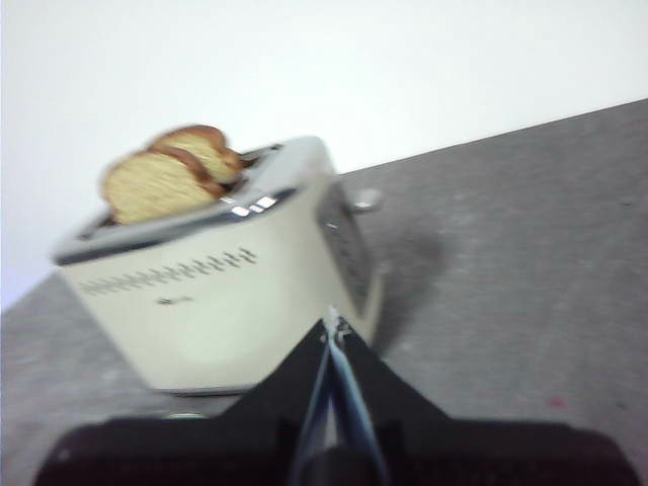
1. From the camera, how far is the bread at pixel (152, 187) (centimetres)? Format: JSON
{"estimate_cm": 36.0}
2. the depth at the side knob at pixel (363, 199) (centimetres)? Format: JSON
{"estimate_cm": 39.2}
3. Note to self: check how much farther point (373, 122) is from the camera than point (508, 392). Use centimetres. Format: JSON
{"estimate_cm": 42.6}
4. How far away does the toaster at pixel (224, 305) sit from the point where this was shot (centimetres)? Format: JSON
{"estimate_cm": 35.2}
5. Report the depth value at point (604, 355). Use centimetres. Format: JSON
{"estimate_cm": 32.2}
